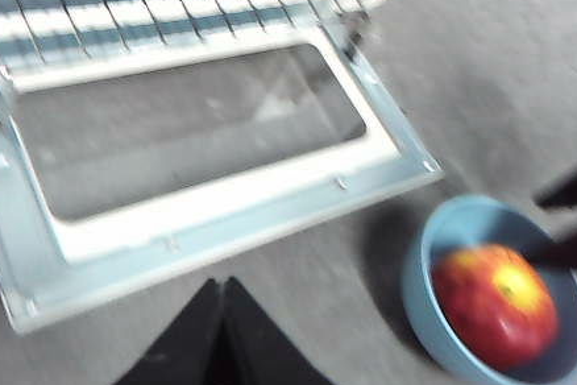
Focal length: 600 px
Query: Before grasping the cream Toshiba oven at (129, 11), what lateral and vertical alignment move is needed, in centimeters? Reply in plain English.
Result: Shift 6.0 cm to the left and 2.1 cm up.
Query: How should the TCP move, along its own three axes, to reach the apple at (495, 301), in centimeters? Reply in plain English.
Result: 15.8 cm to the right, 13.5 cm down and 19.3 cm forward to reach the apple at (495, 301).
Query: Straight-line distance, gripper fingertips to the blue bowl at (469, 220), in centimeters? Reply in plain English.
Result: Around 32.2 cm to the blue bowl at (469, 220).
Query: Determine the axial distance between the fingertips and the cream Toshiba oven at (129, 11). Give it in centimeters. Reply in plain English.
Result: The cream Toshiba oven at (129, 11) is 27.6 cm ahead.
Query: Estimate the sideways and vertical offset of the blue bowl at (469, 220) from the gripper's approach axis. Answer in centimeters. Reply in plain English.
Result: To line the gripper up with the blue bowl at (469, 220) in its own frame, it should move 16.3 cm to the right and 11.4 cm down.
